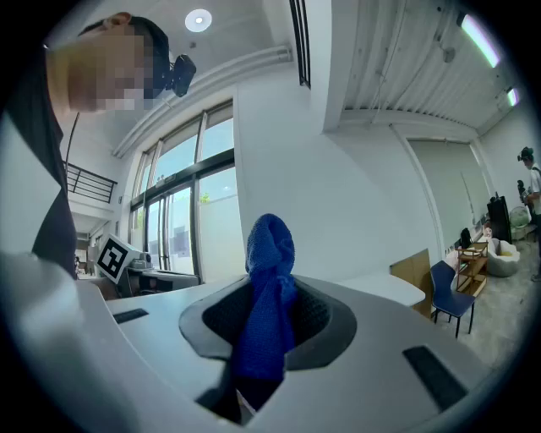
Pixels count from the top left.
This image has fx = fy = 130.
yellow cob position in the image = yellow cob not visible
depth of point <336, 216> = 3.8 feet
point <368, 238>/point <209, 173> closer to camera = point <368, 238>
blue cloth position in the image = <271, 246>
